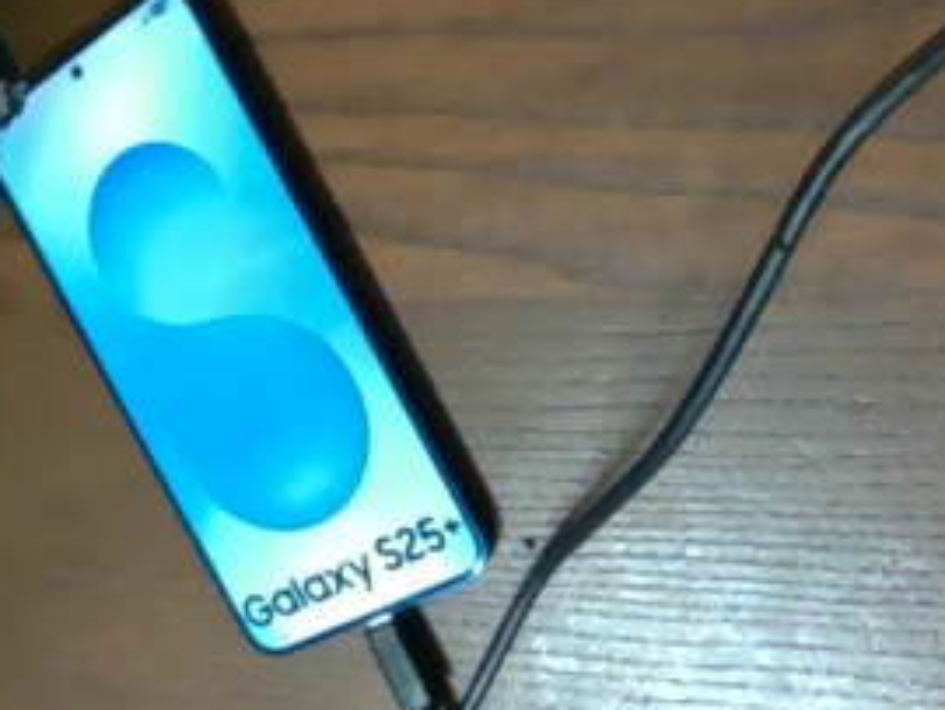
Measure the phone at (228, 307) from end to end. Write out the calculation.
Physical size ≈ 15.6 cm
Edges: (85, 38), (389, 610)
Size in the image = sqrt((389 - 85)^2 + (610 - 38)^2) = 648 px
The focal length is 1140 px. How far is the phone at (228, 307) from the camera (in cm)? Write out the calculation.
Distance from the camera = focal length * physical size / size in the image = 1140 * 15.6 / 648 = 27.4 cm
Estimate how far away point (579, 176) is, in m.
0.25
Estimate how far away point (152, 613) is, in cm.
32.1
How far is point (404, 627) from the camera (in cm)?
28.8
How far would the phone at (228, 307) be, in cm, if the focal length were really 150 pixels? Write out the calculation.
Distance from the camera = focal length * physical size / size in the image = 150 * 15.6 / 648 = 3.6 cm
